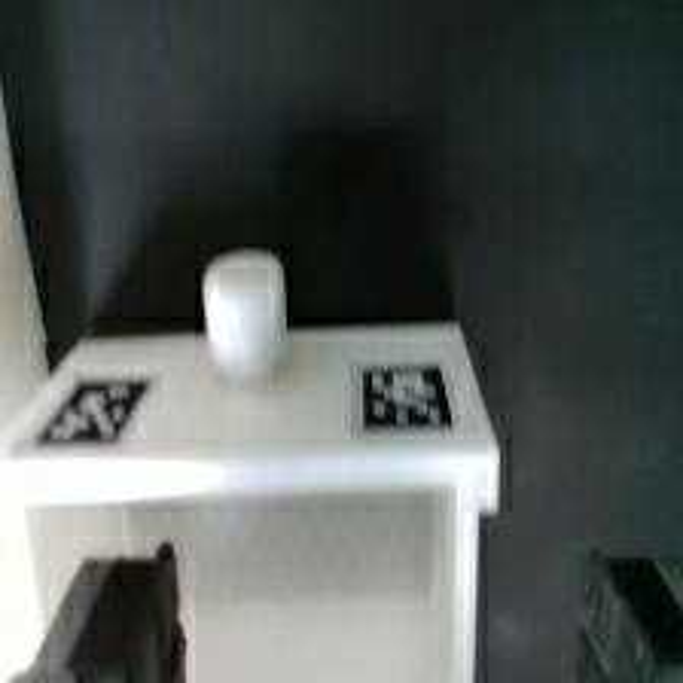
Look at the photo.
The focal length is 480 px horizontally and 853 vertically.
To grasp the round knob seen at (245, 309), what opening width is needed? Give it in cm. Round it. 2 cm
